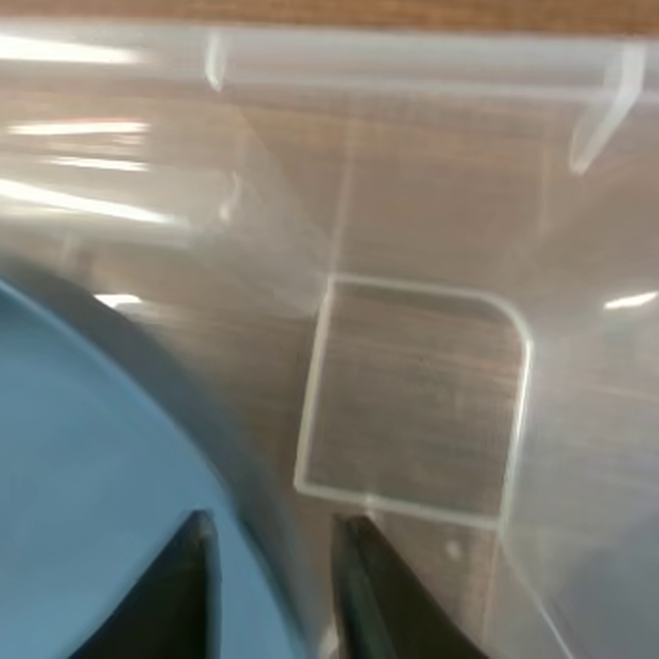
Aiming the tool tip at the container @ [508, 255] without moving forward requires 7.4 centimeters to the right and 0.0 centimeters up.
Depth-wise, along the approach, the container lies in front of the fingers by 13.0 centimeters.
